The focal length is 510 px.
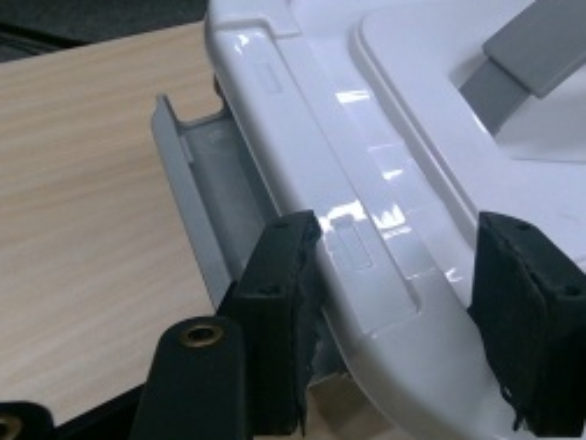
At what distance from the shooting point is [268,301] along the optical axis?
7.4 cm

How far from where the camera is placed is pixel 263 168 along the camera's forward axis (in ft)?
0.41

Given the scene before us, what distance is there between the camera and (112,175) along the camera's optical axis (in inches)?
10.76

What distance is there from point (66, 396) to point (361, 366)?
161 millimetres

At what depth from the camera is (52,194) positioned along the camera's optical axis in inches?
10.33

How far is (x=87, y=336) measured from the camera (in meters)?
0.22

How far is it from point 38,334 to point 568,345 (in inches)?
8.42

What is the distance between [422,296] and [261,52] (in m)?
0.09

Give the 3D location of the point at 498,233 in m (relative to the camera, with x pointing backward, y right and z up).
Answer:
(-0.088, 0.038, -0.003)

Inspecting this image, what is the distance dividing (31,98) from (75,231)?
94mm

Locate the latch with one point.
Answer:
(191, 201)

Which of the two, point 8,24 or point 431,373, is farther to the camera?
point 8,24

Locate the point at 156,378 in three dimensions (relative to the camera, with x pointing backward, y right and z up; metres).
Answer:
(-0.062, -0.016, -0.019)

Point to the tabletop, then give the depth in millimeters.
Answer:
(10, 206), 256 millimeters

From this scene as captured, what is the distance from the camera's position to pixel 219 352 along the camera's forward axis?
0.07m

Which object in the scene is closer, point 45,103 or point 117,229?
point 117,229

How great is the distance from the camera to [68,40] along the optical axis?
126.7 cm

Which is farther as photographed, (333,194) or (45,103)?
(45,103)

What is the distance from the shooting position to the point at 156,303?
0.24 meters
